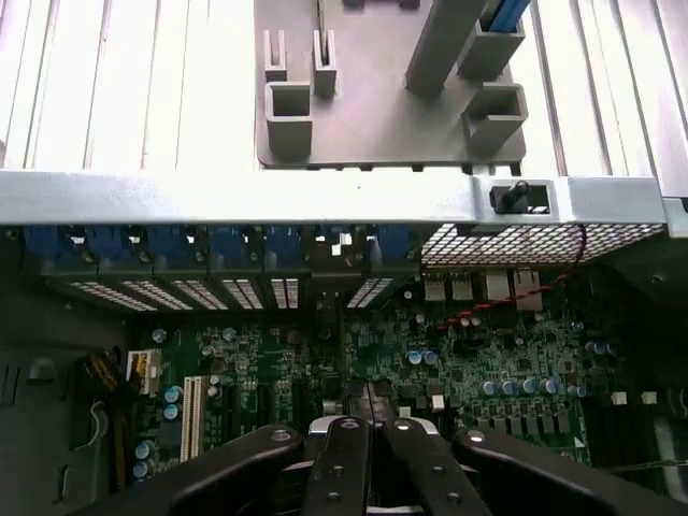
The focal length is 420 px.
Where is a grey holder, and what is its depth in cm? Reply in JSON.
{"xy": [496, 113], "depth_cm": 31.5}
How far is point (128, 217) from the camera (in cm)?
12.1
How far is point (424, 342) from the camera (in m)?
0.271
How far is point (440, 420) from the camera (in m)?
0.255
